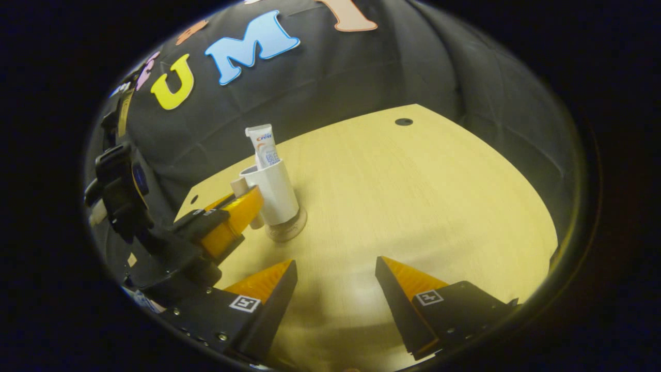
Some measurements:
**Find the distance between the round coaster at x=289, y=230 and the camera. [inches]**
11.2 inches

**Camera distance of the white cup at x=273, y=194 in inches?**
9.4 inches

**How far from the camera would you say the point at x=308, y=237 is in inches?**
10.6 inches

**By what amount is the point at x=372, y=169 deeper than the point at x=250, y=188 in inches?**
4.9 inches

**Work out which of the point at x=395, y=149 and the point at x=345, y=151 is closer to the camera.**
the point at x=395, y=149

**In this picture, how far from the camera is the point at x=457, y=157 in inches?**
11.0 inches

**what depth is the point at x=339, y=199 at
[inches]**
12.2 inches

